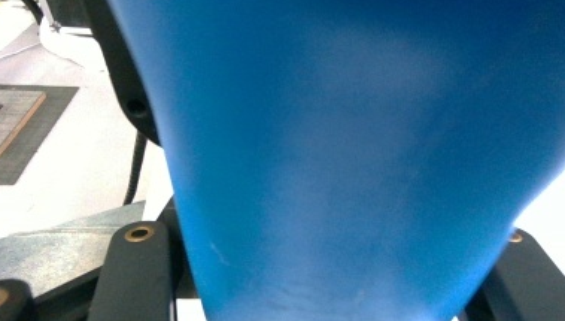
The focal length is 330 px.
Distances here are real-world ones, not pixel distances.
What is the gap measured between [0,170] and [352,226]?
1351 millimetres

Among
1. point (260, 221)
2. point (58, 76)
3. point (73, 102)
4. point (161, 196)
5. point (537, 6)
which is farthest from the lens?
point (58, 76)

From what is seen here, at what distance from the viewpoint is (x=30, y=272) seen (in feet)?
1.051

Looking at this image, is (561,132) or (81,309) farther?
(81,309)

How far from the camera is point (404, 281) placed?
0.061 m

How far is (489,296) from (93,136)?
1358mm

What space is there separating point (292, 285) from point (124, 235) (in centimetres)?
4.2

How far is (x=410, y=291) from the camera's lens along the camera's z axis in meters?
0.064

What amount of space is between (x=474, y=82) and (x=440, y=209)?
21mm

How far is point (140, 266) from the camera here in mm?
67

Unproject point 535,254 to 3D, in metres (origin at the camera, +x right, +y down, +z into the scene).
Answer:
(0.056, 0.021, 0.074)

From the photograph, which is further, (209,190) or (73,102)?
(73,102)

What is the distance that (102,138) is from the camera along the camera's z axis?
1192mm

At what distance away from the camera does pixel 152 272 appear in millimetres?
66

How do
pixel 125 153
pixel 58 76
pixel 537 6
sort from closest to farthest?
pixel 537 6
pixel 125 153
pixel 58 76

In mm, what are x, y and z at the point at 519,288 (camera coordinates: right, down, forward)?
(46, 25, 64)

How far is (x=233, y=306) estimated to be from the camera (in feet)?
0.236

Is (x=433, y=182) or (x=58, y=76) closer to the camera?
(x=433, y=182)

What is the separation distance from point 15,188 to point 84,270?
904 mm

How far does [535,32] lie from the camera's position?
0.112ft

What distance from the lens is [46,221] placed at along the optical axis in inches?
36.28

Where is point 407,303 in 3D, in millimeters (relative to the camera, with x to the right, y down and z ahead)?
(25, 29, 66)

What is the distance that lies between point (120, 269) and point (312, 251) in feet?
0.133
